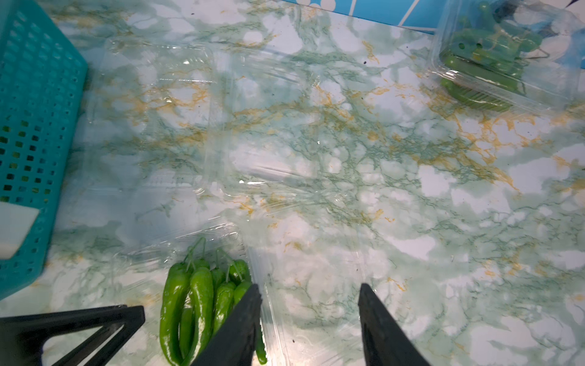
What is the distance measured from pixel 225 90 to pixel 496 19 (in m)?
0.38

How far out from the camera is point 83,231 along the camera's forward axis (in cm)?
25.3

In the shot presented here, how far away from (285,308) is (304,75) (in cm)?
30.2

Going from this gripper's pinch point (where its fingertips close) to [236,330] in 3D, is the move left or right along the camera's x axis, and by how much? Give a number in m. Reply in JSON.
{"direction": "left", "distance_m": 0.022}

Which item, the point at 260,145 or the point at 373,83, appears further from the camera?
the point at 373,83

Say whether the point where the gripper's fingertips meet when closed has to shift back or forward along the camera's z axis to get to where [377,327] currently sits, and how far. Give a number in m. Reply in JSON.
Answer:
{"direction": "back", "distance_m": 0.025}

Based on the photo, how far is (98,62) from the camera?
293 mm

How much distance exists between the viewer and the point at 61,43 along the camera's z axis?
0.25 m

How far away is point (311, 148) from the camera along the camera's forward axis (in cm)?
29.0

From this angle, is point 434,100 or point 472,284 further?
point 434,100

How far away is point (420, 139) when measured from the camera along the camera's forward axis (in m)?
0.30

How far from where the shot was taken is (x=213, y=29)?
1.026ft

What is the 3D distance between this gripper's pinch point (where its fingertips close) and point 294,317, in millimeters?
190

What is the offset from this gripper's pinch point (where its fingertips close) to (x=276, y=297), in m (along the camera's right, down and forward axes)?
(-0.032, 0.086, 0.159)

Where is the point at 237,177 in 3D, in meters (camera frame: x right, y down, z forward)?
(-0.086, -0.003, 0.276)

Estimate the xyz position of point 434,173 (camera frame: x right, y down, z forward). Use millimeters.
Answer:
(191, -8, 296)

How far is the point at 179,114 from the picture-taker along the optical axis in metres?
0.29

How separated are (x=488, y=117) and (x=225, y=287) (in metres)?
0.44

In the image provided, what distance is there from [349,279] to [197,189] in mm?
226

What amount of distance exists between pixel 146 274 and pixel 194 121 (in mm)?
191

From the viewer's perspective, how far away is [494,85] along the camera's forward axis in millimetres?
274

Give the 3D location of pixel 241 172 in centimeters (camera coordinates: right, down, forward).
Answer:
(-8.2, -0.9, 27.7)

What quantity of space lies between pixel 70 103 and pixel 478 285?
1.901 ft

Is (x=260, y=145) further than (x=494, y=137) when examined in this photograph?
No

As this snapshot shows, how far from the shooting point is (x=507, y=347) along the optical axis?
263 millimetres
